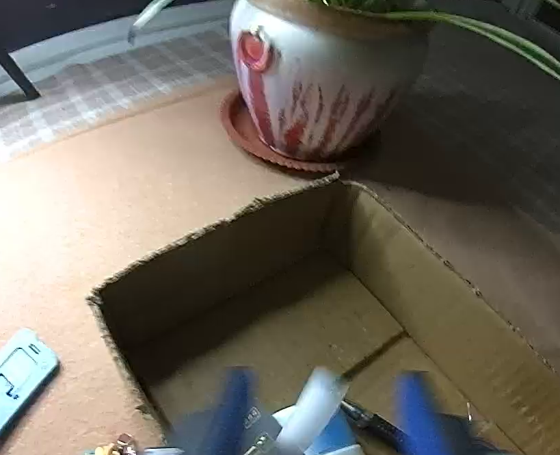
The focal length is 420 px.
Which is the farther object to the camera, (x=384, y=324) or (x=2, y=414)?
(x=384, y=324)

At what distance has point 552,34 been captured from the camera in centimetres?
111.2

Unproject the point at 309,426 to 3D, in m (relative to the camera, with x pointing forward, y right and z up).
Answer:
(0.184, 0.013, -0.094)

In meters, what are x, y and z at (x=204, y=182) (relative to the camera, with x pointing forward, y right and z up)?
(0.336, -0.061, 0.037)

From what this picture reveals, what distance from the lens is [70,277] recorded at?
0.259m

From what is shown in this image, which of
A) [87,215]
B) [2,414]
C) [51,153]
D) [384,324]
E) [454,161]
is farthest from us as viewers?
[454,161]

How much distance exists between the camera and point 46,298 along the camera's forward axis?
0.245 meters

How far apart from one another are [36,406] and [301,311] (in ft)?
0.571

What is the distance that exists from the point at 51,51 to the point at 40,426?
0.454 metres

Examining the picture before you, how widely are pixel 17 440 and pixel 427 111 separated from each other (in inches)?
20.39

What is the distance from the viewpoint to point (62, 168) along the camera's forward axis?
0.327m

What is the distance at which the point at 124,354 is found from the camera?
0.221 metres

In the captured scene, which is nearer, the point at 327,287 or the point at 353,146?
the point at 327,287

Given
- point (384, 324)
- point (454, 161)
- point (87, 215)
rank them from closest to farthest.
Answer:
point (384, 324) → point (87, 215) → point (454, 161)

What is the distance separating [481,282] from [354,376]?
144 millimetres

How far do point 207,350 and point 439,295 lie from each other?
0.139 metres

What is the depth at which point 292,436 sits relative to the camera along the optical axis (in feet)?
0.595

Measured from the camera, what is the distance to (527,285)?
311mm

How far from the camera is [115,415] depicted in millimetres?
204

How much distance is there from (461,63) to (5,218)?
696 mm

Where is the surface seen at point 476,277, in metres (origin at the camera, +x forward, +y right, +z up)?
(0.308, 0.156, -0.038)

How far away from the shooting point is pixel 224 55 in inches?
19.97

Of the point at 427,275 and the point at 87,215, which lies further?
the point at 87,215
